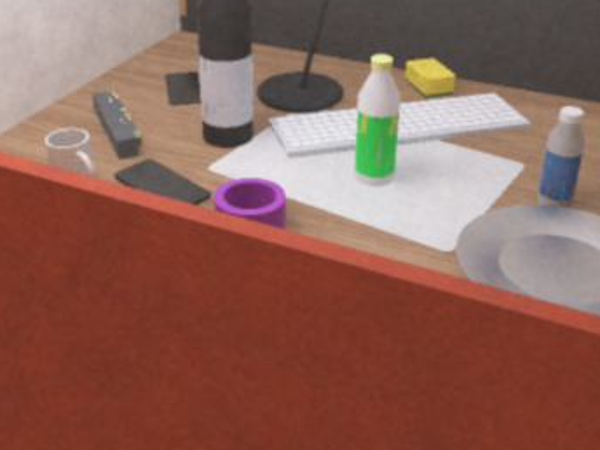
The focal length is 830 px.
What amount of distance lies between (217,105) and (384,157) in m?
0.292

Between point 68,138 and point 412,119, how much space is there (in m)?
0.587

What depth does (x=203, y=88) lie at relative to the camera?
4.441 ft

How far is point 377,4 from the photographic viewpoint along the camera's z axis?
67.77 inches

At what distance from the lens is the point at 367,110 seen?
1.231 m

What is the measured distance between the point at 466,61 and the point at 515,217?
59.8 centimetres

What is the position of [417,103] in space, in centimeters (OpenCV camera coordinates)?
(21.3, -22.1, 151.7)

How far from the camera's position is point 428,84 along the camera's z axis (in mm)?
1558

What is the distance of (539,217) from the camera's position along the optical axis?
120.4 cm

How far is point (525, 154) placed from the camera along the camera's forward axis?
1.391 m

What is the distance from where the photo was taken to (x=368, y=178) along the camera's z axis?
128.9 centimetres

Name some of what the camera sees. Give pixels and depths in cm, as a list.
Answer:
- mug (70, 156): 123.0 cm
- keyboard (412, 128): 142.7 cm
- bottle (562, 159): 120.3 cm

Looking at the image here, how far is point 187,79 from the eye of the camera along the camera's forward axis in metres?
1.620

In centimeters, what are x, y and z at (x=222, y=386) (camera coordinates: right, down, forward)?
(-6.9, 14.3, 74.8)

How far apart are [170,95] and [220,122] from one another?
0.767 ft
